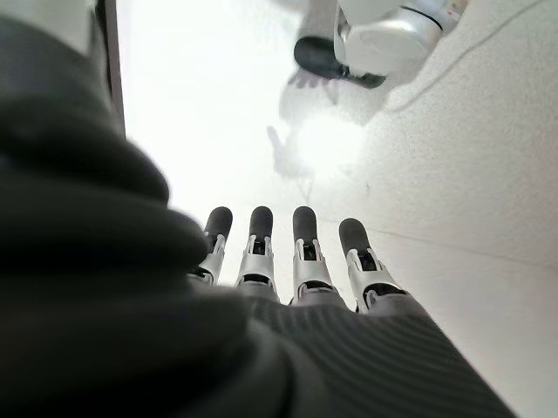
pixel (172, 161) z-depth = 0.626 metres
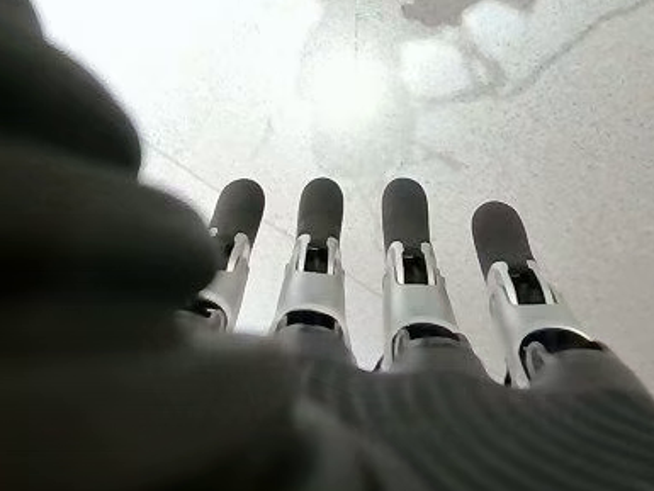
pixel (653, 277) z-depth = 0.595 metres
